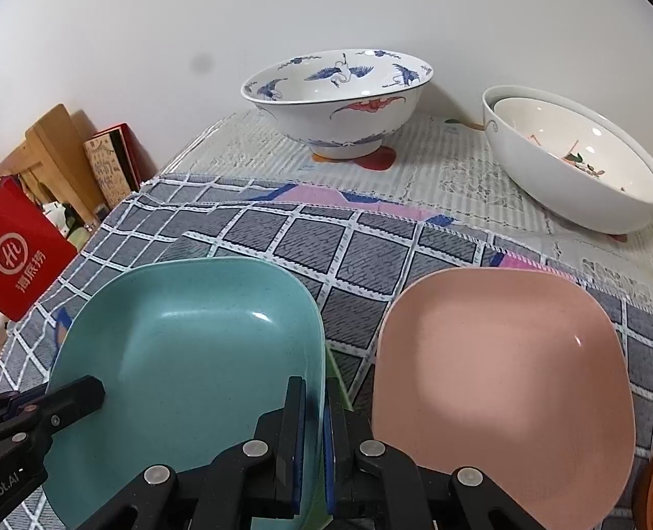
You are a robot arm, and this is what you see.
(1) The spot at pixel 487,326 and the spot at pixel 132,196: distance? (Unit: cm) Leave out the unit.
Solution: 36.3
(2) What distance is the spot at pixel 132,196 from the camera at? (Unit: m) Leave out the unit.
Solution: 0.306
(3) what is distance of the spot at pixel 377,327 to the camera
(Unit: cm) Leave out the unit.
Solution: 17.0
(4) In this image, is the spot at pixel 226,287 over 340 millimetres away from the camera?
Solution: no
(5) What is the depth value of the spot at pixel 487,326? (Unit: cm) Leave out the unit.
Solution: 15.6
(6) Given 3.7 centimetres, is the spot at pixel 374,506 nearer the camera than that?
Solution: no
